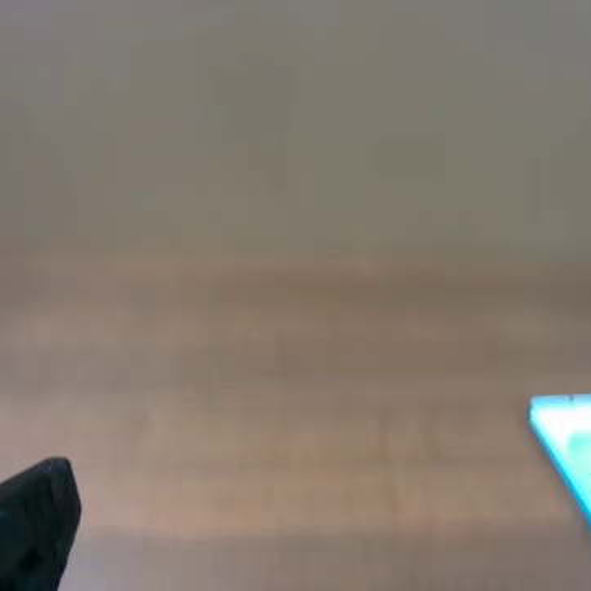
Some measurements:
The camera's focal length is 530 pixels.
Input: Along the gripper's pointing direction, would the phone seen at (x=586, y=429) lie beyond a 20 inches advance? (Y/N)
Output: N.
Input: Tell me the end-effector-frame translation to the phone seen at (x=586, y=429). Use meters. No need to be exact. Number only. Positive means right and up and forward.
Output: [+0.18, -0.18, +0.23]
